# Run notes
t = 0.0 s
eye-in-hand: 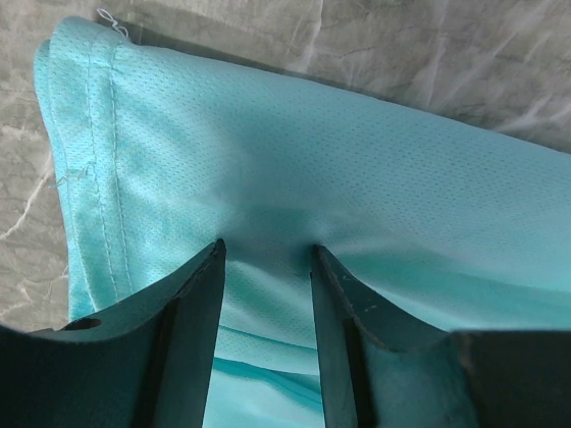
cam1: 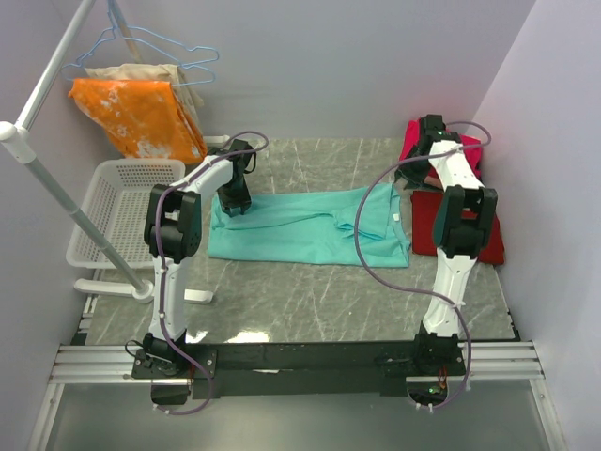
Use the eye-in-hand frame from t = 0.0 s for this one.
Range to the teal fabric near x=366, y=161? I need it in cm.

about 12.7 cm

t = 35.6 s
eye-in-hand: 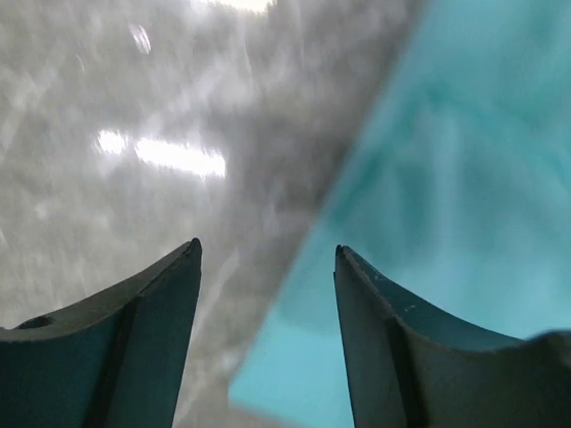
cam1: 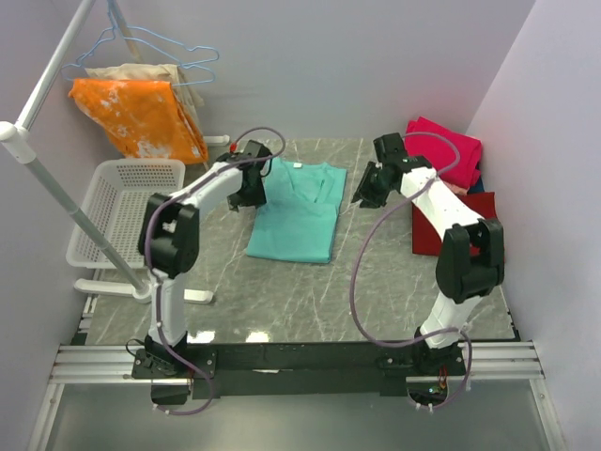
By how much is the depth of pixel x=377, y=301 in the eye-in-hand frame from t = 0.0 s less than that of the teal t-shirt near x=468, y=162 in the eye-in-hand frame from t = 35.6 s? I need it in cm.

8.6 cm

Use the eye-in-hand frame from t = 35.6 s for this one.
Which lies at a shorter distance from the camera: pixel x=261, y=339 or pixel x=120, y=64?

pixel x=120, y=64

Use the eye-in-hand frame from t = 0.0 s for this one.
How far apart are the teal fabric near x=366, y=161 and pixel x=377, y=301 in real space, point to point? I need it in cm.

about 5.1 cm

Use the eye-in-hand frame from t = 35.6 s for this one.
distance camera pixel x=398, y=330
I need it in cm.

about 7.4 cm

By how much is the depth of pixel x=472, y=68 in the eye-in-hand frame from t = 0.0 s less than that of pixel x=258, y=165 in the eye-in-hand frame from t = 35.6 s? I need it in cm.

7.5 cm

